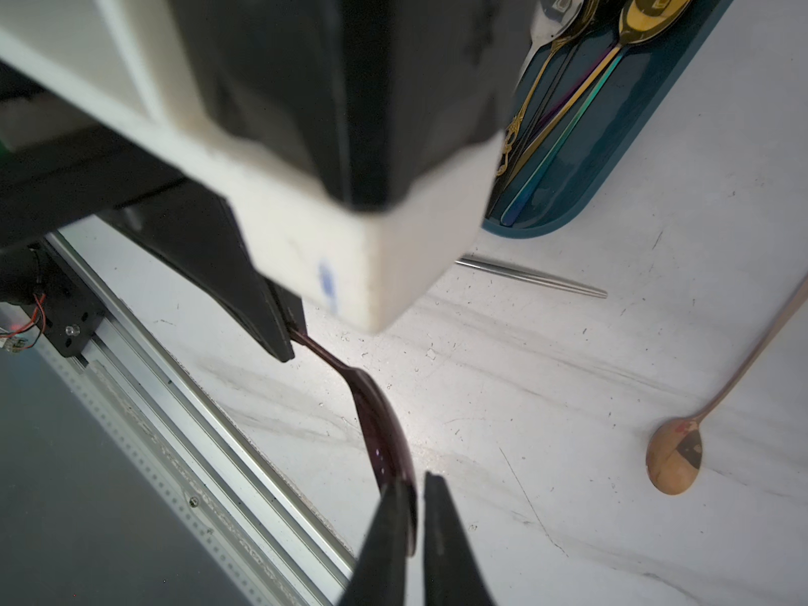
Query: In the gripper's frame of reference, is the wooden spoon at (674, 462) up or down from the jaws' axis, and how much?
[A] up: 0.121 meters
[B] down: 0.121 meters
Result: [B] down: 0.121 meters
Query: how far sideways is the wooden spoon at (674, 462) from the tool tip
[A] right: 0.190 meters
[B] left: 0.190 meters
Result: [A] right: 0.190 meters
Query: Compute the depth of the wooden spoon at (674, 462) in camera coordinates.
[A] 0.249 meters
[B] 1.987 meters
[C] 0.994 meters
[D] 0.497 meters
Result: [A] 0.249 meters
